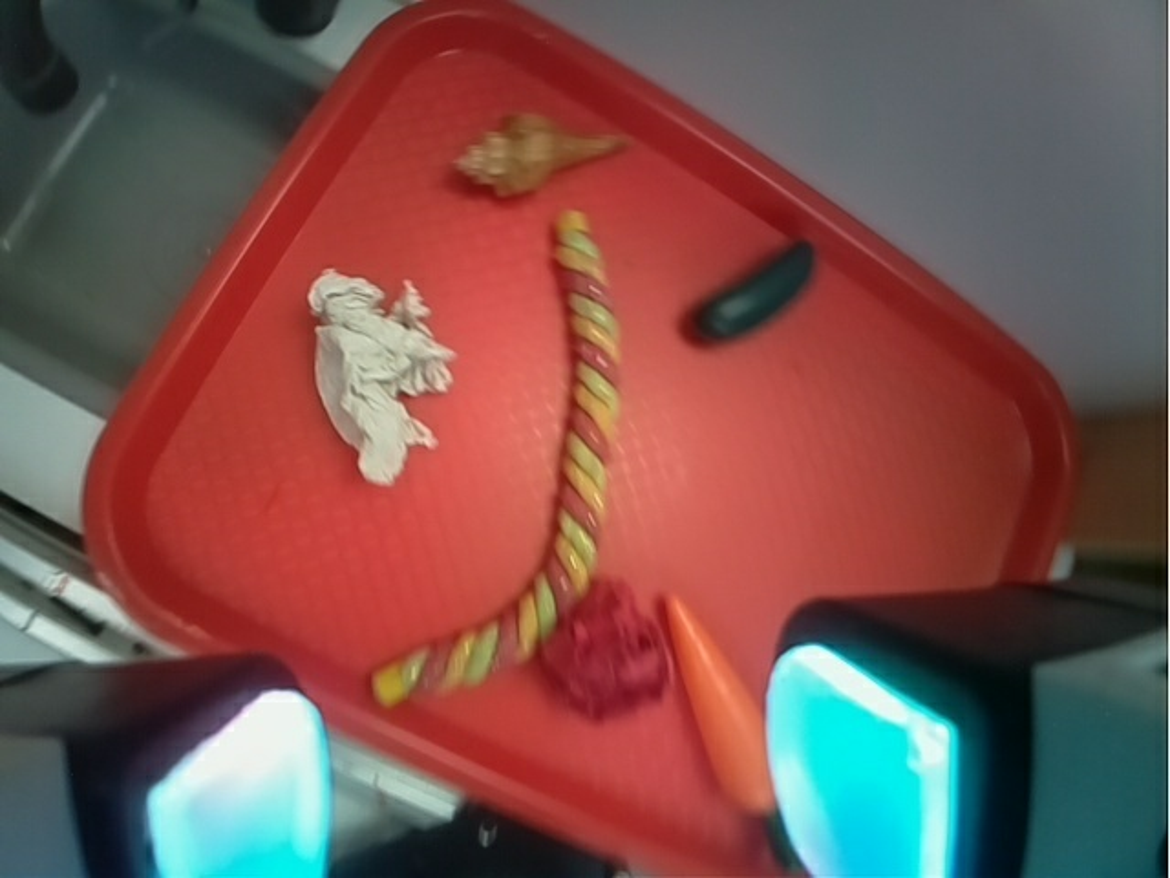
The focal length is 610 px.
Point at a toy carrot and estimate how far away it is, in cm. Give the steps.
Pixel: (728, 717)
Edges: (699, 625), (761, 812)
Size in pixels = √((761 - 699)² + (812 - 625)²) = 197 px
Physical size ≈ 8.1 cm
Depth = focal length × physical size / size in pixels = 610 × 8.1 / 197 = 25.1 cm
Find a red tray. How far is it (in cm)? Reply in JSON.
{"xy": [874, 443], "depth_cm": 27.9}
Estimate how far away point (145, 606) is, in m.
0.200
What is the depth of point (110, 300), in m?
0.227
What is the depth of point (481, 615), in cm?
23.5
